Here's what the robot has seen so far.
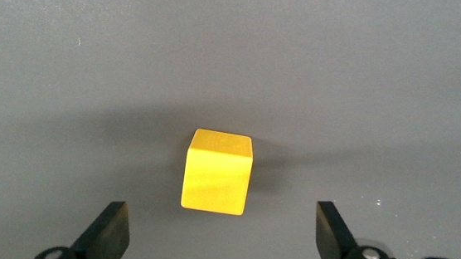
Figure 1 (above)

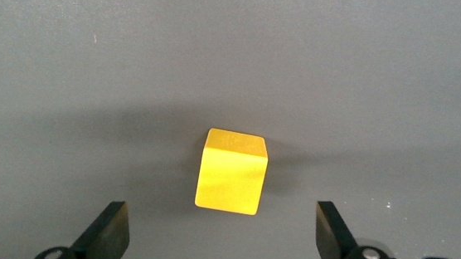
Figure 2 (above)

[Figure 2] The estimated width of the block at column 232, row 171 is 4.9 cm.
